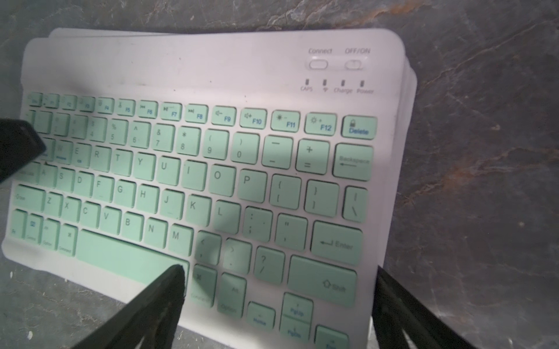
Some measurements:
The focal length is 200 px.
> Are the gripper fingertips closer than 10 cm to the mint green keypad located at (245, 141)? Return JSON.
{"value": true}
